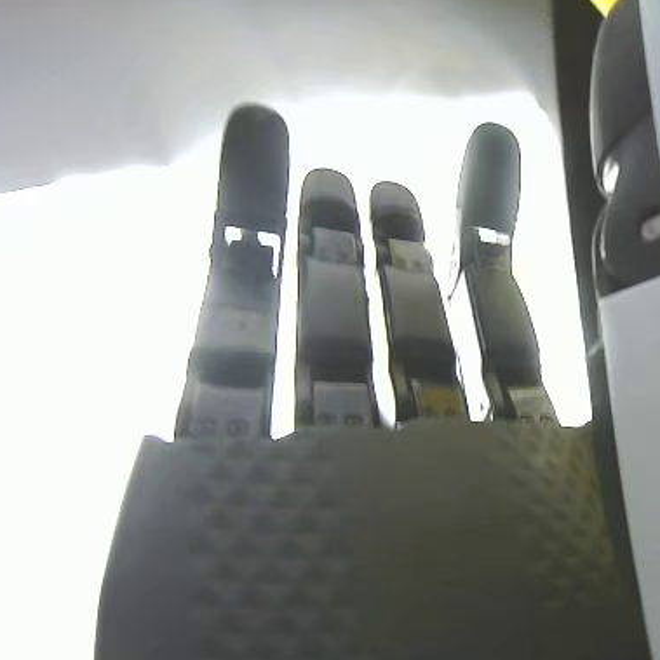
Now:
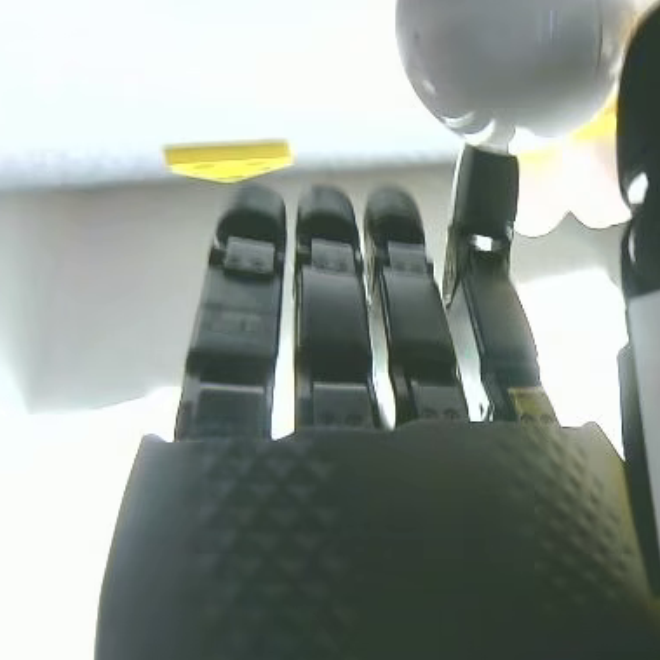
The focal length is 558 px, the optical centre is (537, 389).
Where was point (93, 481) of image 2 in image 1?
[13, 289]
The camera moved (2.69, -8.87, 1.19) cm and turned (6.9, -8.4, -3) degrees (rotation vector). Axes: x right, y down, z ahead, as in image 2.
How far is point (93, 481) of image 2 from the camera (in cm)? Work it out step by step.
Same point in image 1: (13, 289)
Lens distortion: too large to triangulate
Depth ≈ 32.8 cm
